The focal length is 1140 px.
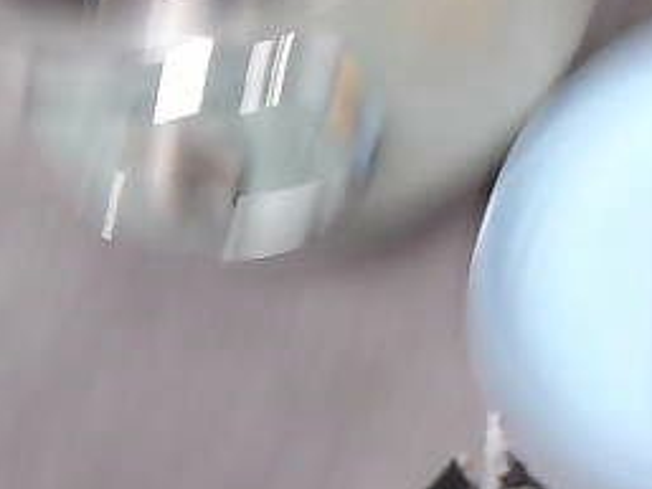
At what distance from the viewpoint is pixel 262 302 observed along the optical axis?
1.543 feet

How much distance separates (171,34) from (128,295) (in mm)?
160

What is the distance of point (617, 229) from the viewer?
429mm

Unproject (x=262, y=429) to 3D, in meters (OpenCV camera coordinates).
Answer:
(-0.024, 0.070, 0.438)

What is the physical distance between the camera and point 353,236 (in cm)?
43.6

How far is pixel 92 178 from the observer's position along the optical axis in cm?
42.4

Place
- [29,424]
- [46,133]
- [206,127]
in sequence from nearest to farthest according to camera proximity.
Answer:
[206,127]
[46,133]
[29,424]

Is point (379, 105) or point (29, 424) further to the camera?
point (29, 424)

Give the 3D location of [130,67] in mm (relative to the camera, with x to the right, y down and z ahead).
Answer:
(-61, -56, 375)

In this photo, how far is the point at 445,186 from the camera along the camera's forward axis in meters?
0.430

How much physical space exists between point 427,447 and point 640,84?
0.167m

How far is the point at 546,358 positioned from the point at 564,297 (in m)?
0.027

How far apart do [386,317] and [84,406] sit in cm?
12.5

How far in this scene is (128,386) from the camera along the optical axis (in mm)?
469

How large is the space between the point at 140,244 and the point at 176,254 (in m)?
0.019

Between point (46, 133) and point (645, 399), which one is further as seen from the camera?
point (46, 133)

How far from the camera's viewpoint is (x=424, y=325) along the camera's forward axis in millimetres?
440

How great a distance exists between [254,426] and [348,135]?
122mm

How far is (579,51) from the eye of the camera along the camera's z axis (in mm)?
492

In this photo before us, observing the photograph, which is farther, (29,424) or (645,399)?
(29,424)

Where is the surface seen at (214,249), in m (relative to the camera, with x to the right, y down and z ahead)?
(-0.041, 0.002, 0.437)

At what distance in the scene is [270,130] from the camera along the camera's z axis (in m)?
0.382

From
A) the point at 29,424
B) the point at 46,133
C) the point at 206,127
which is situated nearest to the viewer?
the point at 206,127
